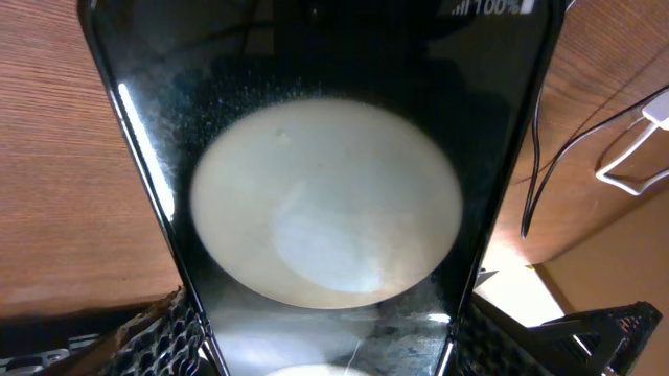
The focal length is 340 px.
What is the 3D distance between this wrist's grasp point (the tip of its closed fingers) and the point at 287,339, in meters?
0.018

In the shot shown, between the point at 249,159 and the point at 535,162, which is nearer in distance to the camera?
the point at 249,159

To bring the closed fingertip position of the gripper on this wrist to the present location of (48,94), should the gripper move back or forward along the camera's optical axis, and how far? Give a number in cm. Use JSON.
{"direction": "forward", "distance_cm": 6.4}

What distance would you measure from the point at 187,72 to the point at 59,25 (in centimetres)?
12.6

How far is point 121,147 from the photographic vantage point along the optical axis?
0.637 feet

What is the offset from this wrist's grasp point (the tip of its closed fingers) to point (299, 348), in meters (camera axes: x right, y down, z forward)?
(-0.010, 0.014, 0.007)

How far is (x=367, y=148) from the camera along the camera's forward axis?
69 mm

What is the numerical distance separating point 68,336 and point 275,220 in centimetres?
34.7

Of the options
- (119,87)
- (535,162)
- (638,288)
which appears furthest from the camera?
(638,288)

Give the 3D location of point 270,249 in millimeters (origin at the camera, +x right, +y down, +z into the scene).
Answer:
(-16, 15, 82)

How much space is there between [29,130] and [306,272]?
0.578ft

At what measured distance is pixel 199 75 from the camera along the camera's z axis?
0.206 feet

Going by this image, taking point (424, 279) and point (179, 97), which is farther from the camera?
point (424, 279)

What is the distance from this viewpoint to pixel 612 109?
1.116 ft

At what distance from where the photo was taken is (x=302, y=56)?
0.200ft

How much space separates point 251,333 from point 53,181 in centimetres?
17.7

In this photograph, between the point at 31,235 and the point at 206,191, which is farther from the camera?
the point at 31,235

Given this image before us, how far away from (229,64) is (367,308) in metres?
0.069

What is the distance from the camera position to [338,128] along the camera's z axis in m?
0.067

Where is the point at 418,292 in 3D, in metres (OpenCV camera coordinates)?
(0.022, 0.027, 0.089)

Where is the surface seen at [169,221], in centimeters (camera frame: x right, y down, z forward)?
(-3.8, 0.8, 7.9)

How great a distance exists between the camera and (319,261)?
0.276 feet

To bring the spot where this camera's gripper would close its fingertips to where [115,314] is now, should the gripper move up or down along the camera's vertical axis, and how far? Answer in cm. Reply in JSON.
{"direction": "down", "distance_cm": 9.1}

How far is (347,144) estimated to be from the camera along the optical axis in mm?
69

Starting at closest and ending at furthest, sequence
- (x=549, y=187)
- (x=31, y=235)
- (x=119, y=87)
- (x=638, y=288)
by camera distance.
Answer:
(x=119, y=87)
(x=31, y=235)
(x=549, y=187)
(x=638, y=288)

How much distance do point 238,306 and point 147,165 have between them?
4.5cm

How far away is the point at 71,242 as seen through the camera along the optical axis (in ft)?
0.787
